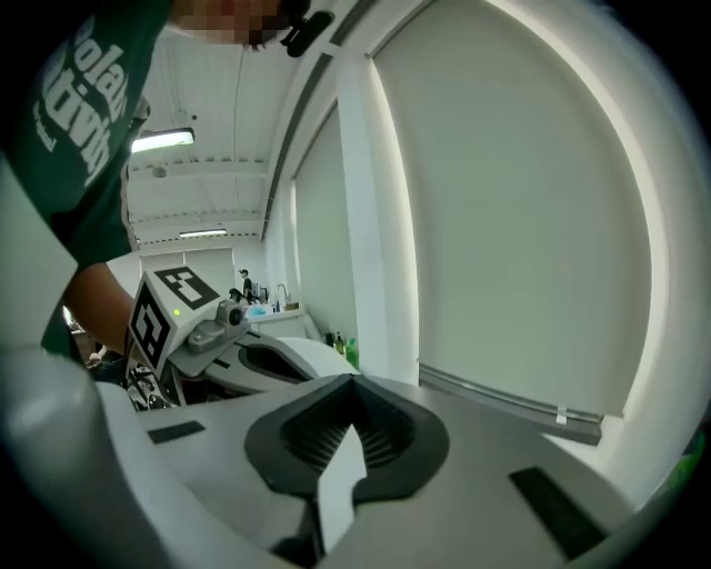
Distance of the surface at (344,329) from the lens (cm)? I'd estimate 118.6 cm.
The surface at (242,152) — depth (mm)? 1550 mm or so.
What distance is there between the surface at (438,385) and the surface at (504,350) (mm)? They're about 363 mm apart.
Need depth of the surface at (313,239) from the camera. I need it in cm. 152.1 cm or so.
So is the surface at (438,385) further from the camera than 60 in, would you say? No
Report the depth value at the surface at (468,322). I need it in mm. Estimated at 488 mm.
